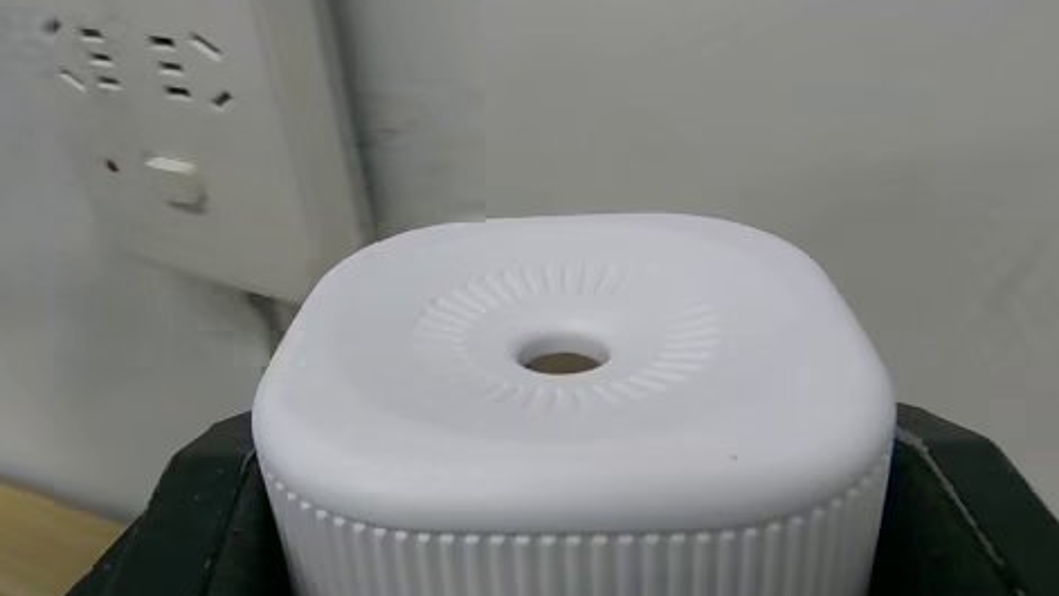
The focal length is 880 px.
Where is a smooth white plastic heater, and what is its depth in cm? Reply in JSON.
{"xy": [578, 453], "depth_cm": 6.4}
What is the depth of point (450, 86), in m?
0.22
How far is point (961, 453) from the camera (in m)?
0.07
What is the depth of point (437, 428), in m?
0.07
